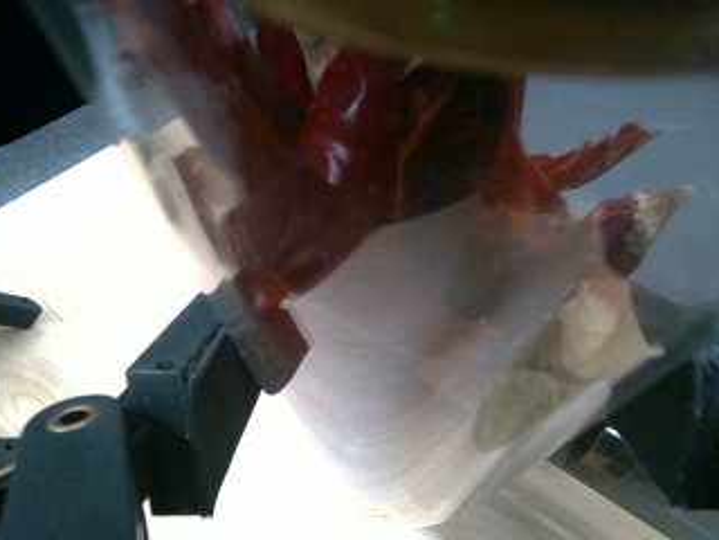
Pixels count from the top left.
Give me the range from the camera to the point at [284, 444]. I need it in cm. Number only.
28.6
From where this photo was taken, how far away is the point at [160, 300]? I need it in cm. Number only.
35.1
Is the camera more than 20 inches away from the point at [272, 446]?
no
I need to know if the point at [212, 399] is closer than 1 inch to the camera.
no
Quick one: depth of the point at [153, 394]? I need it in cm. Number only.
6.9
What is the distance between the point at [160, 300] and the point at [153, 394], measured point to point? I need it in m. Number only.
0.303
